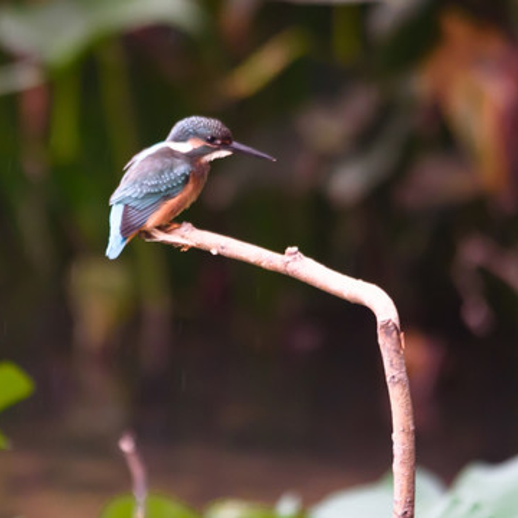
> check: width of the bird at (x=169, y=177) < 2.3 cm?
no
